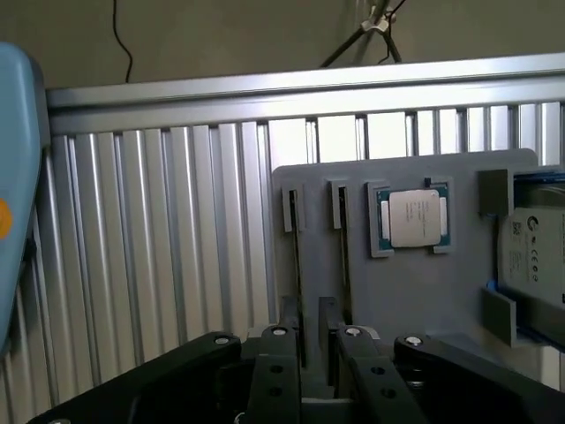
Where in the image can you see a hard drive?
(x=533, y=257)
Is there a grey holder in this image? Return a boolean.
True
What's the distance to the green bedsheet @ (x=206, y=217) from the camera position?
I don't see any green bedsheet in this image.
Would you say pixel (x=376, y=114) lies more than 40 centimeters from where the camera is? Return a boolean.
False
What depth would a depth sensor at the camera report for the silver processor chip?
About 26.0 centimeters.
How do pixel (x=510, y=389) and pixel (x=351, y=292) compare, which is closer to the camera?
Pixel (x=510, y=389).
